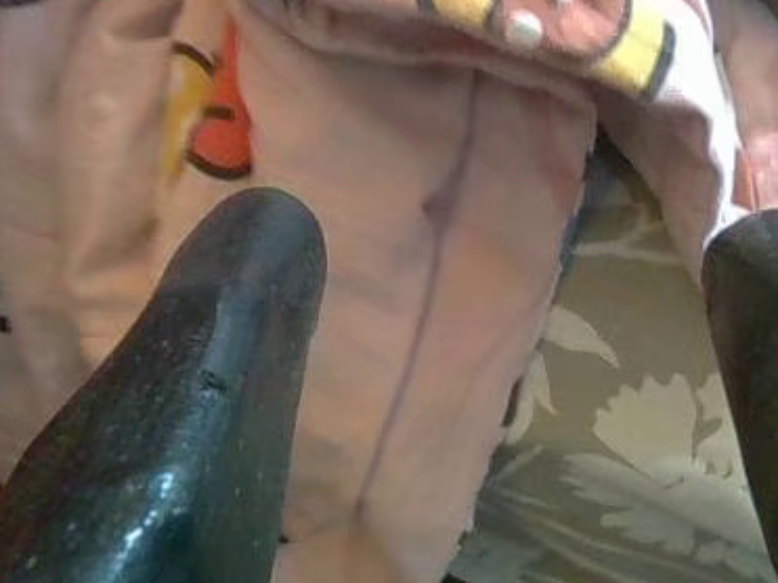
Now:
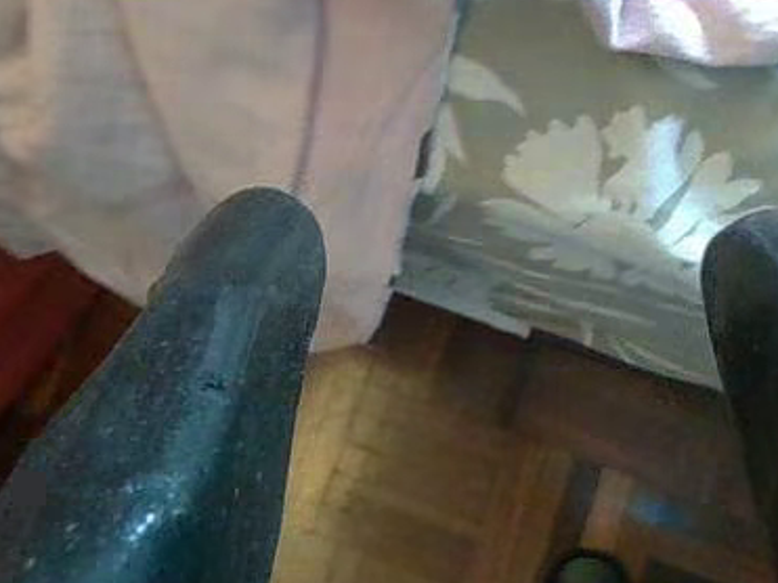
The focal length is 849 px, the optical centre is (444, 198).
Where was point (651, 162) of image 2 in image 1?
hidden
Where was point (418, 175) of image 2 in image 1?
[505, 422]
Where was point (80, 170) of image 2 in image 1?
hidden
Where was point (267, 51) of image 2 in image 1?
[382, 283]
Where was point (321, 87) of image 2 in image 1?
[426, 323]
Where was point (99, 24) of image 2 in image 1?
hidden
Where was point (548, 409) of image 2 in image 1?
out of view
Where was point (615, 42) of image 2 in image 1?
hidden
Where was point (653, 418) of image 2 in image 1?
out of view
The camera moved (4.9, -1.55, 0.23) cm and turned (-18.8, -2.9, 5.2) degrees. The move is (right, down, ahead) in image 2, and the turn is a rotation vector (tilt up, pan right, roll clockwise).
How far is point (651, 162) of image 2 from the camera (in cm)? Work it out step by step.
Match in image 1: hidden, so can't triangulate
Depth ≈ 28.9 cm
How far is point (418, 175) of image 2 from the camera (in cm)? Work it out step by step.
Match in image 1: (505, 422)
Lens distortion: small
Corrected for the turn = (505, 422) rotated by (18.8, 2.9, -5.2) degrees = (553, 131)
Shift in x = 553 − 418 = 135 px
Pixels from centre = 553 − 444 = 109 px
Depth = (focal length × move right − pixels from centre × move ahead) / shift = (849 × 4.9 − 109 × 0.23) / 135 = (4160.1 − 25.07) / 135 = 4135.03 / 135 = 30.6 cm
